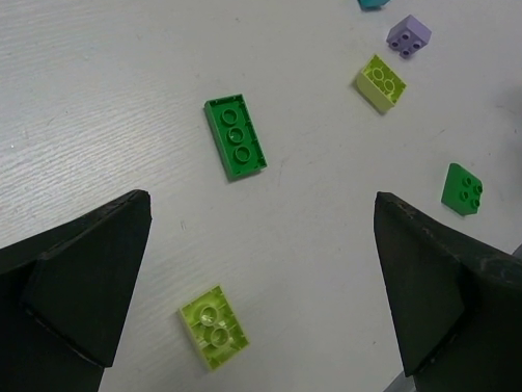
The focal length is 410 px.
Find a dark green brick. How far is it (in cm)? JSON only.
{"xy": [230, 122], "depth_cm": 32.7}
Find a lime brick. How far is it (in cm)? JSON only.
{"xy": [216, 333], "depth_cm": 27.6}
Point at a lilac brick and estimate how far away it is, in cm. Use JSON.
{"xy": [410, 35], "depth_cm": 42.3}
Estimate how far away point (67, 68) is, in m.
0.29
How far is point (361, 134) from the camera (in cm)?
39.7
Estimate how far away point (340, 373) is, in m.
0.33
